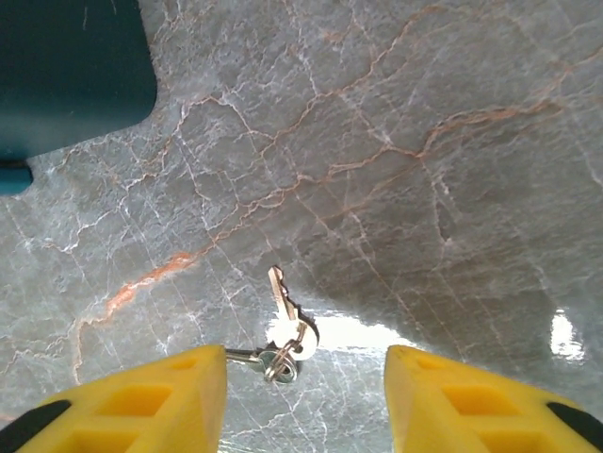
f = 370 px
forward reach from the gripper tips to the key at [294, 326]	0.9in.
